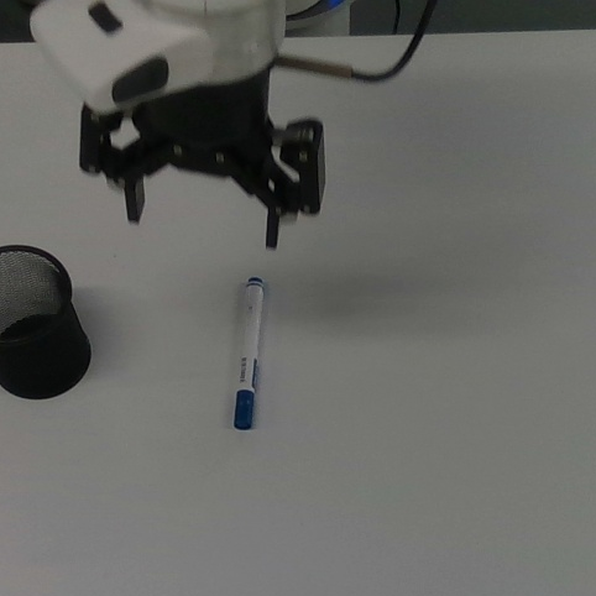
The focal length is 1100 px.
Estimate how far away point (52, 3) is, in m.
0.545
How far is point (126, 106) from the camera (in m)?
0.648
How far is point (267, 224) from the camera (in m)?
0.713
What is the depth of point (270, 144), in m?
0.656
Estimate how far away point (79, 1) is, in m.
0.544
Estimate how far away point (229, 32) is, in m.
0.547
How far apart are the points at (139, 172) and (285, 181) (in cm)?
9.1
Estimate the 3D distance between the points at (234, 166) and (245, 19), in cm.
12.4
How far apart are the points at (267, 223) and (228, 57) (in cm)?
16.2
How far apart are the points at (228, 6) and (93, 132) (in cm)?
16.2
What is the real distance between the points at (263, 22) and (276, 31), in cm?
1.7
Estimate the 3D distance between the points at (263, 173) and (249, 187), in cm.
1.5
